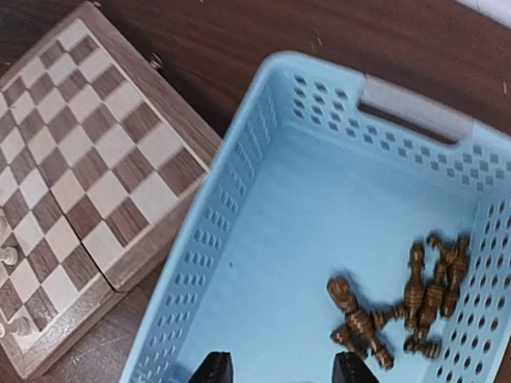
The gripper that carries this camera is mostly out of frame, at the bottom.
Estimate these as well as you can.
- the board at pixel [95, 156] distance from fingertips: 255 mm
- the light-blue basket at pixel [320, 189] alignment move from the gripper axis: right 33 mm; down 32 mm
